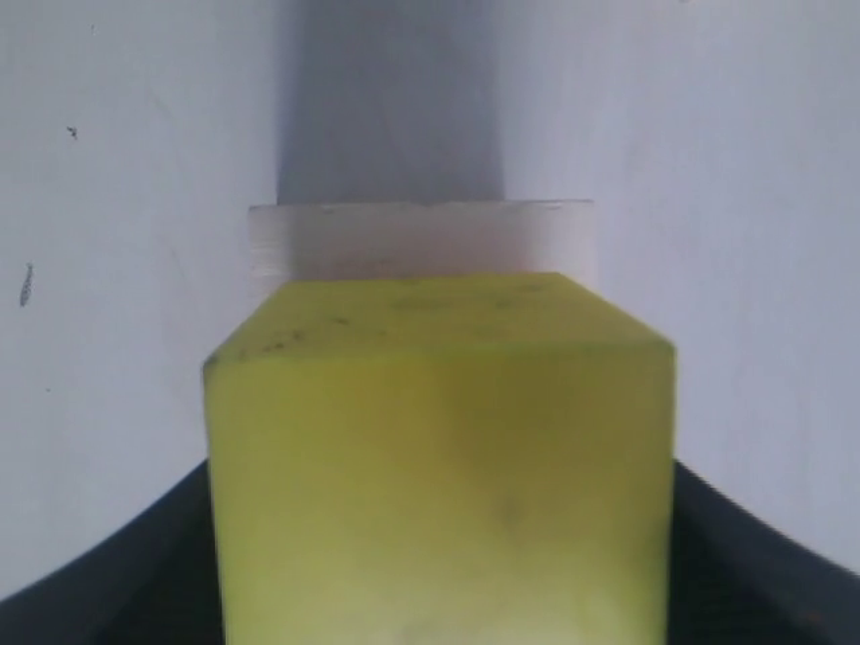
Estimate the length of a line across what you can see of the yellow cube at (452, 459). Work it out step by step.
True span ≈ 5.6 cm
Edge pixels: (210, 459), (671, 459)
Apparent span = 671 - 210 = 461 px
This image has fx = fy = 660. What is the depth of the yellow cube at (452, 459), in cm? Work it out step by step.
Depth = focal length × true span / apparent span = 660 × 5.6 / 461 = 8.0 cm
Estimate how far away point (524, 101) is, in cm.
23.6
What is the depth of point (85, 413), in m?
0.224
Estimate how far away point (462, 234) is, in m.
0.157
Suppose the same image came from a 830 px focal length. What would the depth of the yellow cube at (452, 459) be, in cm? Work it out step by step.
Depth = focal length × true span / apparent span = 830 × 5.6 / 461 = 10.1 cm
